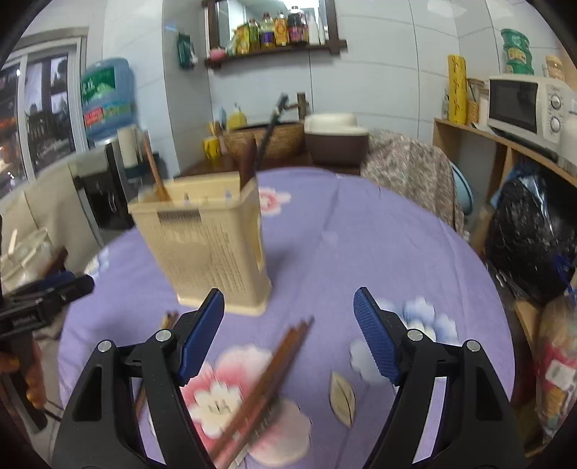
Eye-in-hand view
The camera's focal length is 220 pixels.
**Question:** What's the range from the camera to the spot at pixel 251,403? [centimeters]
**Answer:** Approximately 16 centimeters.

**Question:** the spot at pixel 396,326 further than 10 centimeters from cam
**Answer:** No

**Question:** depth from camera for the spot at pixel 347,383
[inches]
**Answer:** 7 inches or so.

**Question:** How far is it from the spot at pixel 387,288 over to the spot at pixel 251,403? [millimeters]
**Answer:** I get 223 millimeters.

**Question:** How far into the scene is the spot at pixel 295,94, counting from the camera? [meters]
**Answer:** Estimated at 1.02 meters.

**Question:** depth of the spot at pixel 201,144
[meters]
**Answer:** Maybe 1.08 meters.

